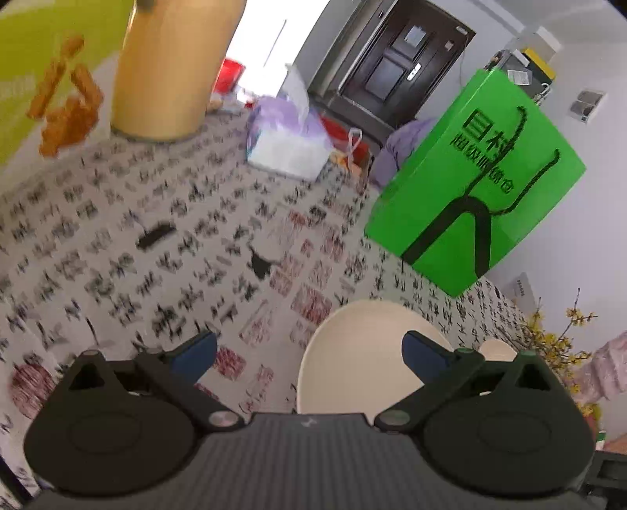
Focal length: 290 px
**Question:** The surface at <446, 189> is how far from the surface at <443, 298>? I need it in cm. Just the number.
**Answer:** 16.0

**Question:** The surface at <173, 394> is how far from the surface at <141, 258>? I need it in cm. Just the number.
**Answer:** 19.0

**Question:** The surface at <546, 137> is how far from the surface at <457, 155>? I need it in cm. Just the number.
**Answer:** 12.4

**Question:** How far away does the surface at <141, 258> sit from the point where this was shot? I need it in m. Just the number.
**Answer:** 0.217

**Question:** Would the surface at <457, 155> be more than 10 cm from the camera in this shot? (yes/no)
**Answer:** yes

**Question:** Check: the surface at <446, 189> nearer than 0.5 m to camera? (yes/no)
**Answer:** yes

